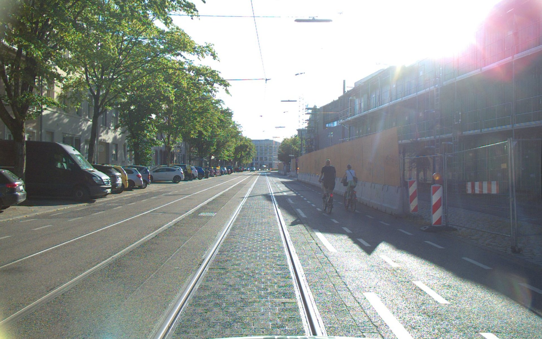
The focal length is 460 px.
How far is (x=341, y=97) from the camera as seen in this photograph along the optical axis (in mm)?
48253

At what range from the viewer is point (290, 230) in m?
11.3

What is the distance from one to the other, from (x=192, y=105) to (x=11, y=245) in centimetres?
3982

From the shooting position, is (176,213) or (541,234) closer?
(541,234)

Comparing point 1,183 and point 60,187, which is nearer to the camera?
point 1,183

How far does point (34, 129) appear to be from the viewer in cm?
2875

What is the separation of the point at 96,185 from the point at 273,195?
30.6 ft

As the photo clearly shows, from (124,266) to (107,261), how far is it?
613 mm

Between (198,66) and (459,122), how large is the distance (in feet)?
53.4

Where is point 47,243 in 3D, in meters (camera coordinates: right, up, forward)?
(-4.45, -1.44, 8.90)

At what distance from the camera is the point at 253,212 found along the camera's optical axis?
15.1 m

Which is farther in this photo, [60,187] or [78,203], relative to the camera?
[60,187]

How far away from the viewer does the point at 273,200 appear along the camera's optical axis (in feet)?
67.9

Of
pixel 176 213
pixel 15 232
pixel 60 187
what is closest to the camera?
pixel 15 232

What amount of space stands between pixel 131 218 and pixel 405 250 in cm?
844

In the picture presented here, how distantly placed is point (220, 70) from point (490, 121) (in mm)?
14737

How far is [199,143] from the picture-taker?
236ft

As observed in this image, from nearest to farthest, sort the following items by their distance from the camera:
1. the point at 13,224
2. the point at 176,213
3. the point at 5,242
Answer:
the point at 5,242 → the point at 13,224 → the point at 176,213

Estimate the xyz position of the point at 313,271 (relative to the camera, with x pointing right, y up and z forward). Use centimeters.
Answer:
(57, -149, 681)

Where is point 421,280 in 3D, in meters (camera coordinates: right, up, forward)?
(2.02, -1.50, 6.32)

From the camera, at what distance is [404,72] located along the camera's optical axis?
34.5m

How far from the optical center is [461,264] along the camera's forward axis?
297 inches

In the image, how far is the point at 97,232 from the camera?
1051 centimetres
